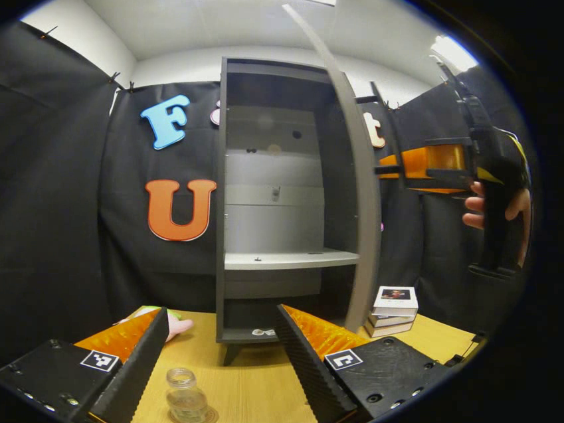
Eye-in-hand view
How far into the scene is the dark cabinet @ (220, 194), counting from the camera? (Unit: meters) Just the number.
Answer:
0.39
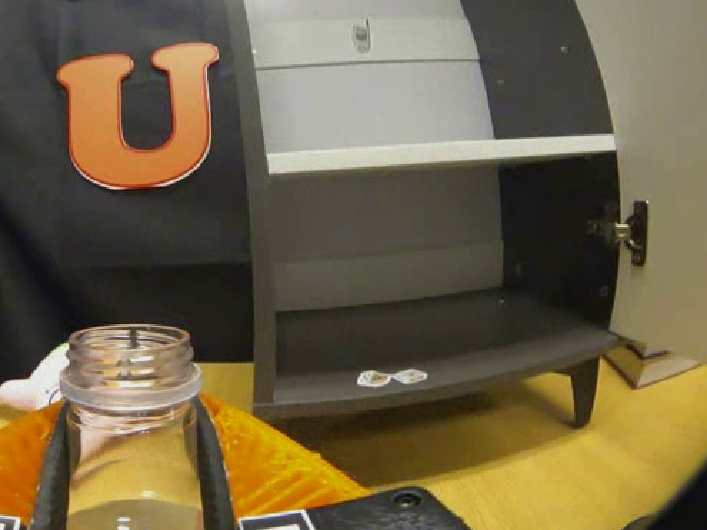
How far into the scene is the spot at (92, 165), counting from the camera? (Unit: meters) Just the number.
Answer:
0.67
